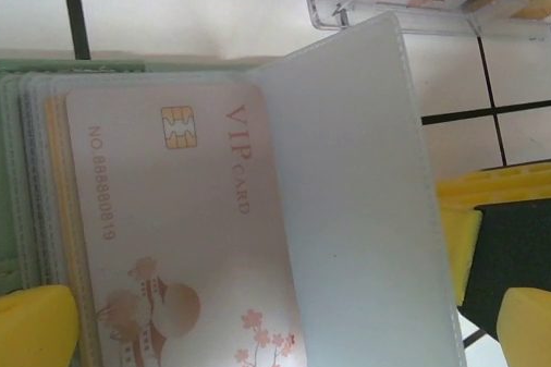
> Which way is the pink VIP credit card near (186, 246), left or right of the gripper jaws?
left
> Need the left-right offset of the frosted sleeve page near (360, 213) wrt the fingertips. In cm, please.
right by 1.8 cm
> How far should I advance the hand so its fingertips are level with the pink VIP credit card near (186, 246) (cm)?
around 1.7 cm
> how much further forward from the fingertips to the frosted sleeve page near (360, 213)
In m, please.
around 0.019 m
